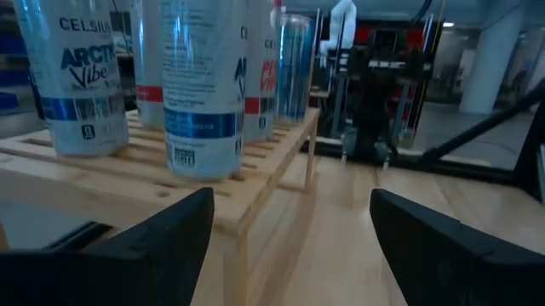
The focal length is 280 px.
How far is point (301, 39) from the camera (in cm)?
33.9
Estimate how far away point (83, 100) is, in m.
0.208
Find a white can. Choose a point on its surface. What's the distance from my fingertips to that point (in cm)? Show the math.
Where the fingertips would meet: at (299, 203), depth ≈ 11.0 cm
White can: at (203, 22), depth ≈ 16.0 cm
Ahead = object depth - fingertip depth = 16.0 - 11.0 = 5.0 cm
Right of the fingertips ≈ -5.2 cm
Down from the fingertips ≈ -9.7 cm
Distance = √(ahead² + right² + down²) = √(5.0² + (-5.2)² + (-9.7)²) = 12.1 cm
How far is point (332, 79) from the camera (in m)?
2.969
